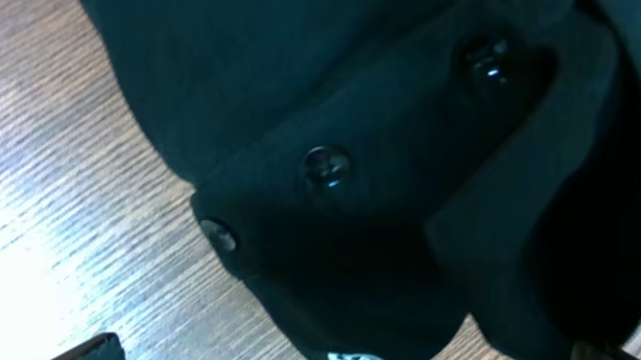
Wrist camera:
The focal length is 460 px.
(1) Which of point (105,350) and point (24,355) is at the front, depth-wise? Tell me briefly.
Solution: The nearer one is point (105,350).
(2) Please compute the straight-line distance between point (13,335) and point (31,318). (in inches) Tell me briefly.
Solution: Straight line: 0.3 inches.
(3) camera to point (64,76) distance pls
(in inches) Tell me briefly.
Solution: About 6.7 inches.
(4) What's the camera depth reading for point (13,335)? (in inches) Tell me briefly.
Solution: Depth: 6.7 inches.
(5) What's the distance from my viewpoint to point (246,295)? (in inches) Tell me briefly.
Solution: I'd estimate 7.2 inches.
